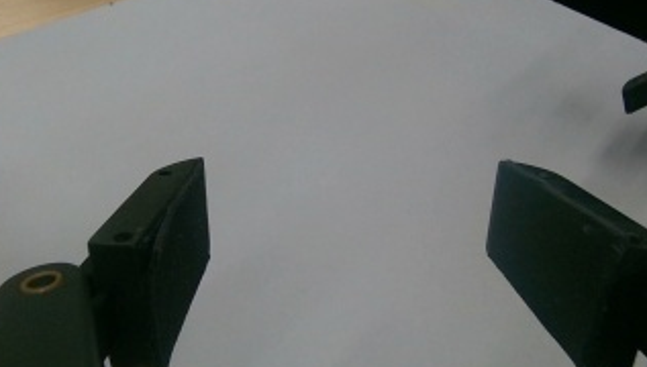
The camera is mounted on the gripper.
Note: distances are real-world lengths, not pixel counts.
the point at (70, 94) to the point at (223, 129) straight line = 10.9 cm
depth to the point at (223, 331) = 21.1 cm
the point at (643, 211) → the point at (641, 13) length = 37.4 cm
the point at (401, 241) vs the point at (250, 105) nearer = the point at (401, 241)
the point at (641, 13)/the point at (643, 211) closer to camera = the point at (643, 211)
